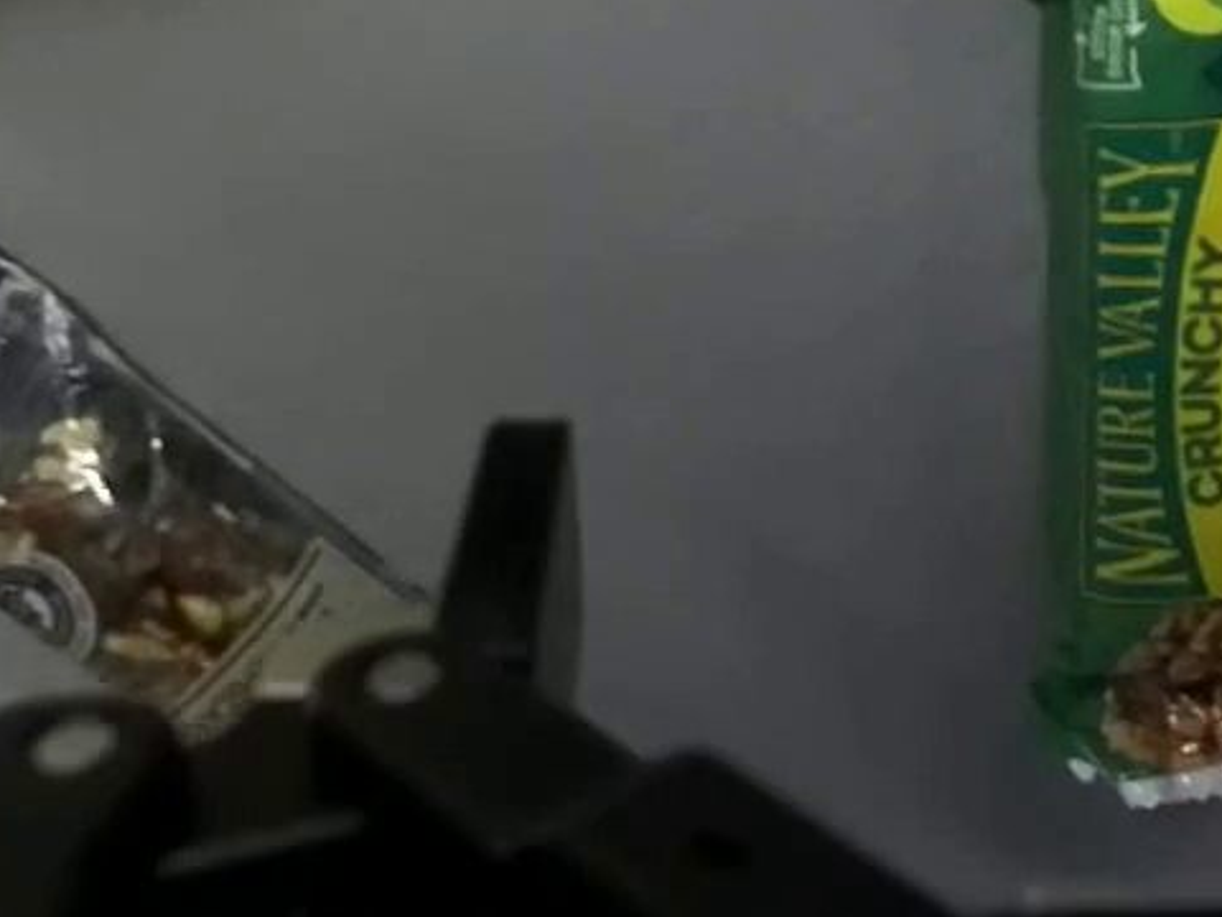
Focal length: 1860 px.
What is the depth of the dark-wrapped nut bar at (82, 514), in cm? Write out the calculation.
Real size ≈ 3.6 cm
Opposite edges: (5, 616), (174, 395)
Size in the image = √((174 − 5)² + (616 − 395)²) = 278 px
Depth = focal length × real size ÷ size in the image = 1860 × 3.6 ÷ 278 = 24.1 cm
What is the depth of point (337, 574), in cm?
25.6
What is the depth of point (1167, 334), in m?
0.236
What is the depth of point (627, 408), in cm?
26.3
